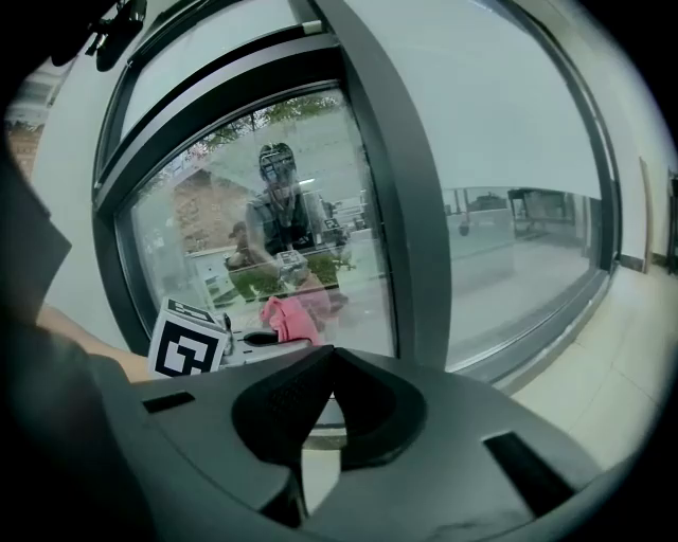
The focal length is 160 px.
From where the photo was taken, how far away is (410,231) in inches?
6.67

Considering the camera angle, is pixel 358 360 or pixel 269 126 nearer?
pixel 358 360

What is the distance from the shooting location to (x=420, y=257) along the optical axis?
0.576 feet

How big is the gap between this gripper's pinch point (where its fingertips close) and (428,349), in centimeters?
19.1

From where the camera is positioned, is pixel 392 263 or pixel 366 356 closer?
pixel 366 356

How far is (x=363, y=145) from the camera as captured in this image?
0.228m

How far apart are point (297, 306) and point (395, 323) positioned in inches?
7.82

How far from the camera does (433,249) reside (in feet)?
0.565

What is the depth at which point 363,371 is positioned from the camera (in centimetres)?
7.2

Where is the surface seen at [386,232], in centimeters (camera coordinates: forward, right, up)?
(24.9, 8.3, 5.9)

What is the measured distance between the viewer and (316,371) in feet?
0.269

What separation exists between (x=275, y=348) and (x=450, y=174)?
38.1 centimetres

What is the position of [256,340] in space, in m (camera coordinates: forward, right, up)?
(0.204, -0.111, -0.103)

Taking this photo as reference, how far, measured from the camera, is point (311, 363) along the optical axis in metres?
0.080

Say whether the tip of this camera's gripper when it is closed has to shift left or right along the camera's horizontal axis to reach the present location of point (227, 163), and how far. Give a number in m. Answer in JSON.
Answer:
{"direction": "left", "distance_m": 0.255}

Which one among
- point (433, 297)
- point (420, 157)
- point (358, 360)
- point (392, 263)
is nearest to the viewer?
point (358, 360)

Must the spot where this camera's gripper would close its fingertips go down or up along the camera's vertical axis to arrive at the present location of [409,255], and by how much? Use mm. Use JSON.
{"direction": "up", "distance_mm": 68}

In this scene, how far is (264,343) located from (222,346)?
0.099 metres

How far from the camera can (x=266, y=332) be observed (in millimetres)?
216

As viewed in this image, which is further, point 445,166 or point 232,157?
point 232,157

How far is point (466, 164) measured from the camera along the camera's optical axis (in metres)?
0.206

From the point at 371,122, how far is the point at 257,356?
0.323m

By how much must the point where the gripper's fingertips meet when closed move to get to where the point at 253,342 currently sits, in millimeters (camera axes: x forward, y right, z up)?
(92, -106, -50)

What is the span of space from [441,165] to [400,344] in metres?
0.337

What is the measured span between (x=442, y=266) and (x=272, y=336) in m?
0.250

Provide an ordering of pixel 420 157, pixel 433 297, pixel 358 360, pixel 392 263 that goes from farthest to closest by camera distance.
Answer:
pixel 392 263, pixel 433 297, pixel 420 157, pixel 358 360

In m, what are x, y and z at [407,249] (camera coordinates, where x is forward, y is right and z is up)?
(0.176, 0.085, 0.023)
